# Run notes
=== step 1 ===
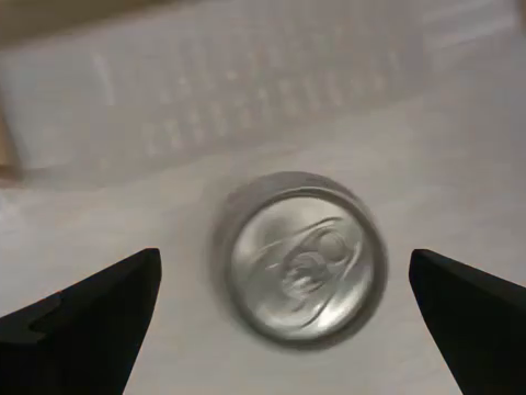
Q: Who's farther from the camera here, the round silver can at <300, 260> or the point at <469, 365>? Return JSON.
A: {"value": "round silver can at <300, 260>"}
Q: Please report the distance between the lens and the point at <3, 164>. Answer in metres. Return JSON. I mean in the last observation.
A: {"value_m": 0.208}
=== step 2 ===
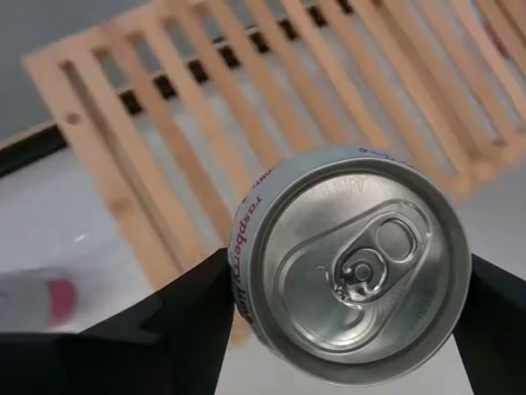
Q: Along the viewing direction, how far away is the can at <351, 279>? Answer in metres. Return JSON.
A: {"value_m": 0.080}
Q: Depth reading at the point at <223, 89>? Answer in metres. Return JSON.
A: {"value_m": 0.272}
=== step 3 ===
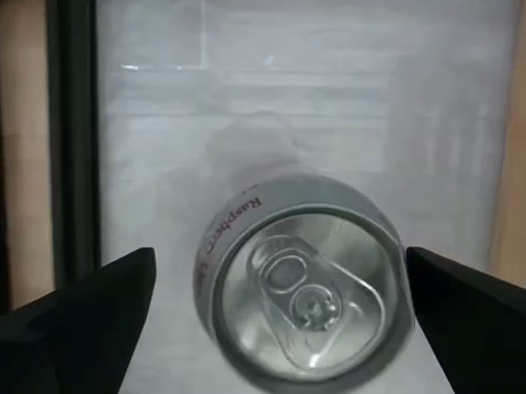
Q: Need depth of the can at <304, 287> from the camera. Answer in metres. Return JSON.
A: {"value_m": 0.104}
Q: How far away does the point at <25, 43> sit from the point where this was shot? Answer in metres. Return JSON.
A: {"value_m": 0.184}
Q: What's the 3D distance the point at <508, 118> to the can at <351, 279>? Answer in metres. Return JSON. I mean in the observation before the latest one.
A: {"value_m": 0.283}
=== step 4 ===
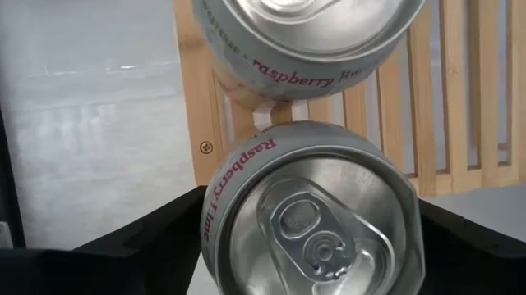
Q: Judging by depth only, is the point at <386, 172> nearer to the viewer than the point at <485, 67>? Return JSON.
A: {"value": true}
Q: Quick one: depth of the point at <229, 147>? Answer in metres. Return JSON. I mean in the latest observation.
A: {"value_m": 0.182}
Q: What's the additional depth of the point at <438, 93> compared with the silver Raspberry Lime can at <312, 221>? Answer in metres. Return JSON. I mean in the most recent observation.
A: {"value_m": 0.129}
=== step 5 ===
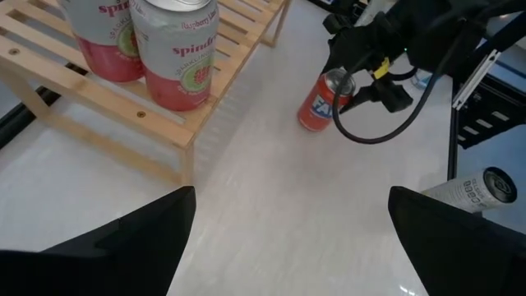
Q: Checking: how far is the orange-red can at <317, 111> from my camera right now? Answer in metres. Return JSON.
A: {"value_m": 0.466}
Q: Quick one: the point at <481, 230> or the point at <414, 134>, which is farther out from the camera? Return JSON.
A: {"value": "point at <414, 134>"}
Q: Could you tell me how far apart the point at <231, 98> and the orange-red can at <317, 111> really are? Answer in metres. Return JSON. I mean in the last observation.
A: {"value_m": 0.164}
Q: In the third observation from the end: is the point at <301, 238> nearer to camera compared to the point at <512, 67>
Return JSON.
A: {"value": true}
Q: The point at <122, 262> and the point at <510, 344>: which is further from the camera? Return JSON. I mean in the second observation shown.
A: {"value": "point at <122, 262>"}
